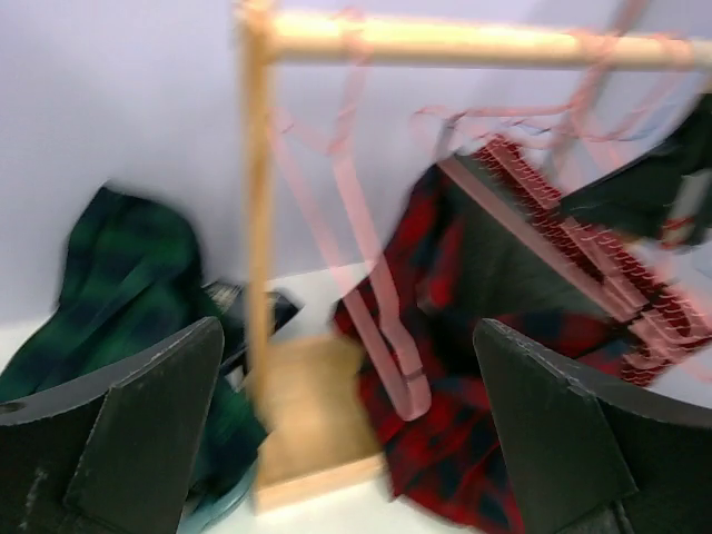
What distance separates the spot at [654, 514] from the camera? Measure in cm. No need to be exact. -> 7 cm
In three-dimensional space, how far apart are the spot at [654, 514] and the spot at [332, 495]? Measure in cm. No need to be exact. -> 61 cm
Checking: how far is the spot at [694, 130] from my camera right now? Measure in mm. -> 271 mm
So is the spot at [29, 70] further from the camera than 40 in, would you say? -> no
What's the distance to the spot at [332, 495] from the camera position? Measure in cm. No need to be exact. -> 60 cm
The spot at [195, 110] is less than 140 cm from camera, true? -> yes
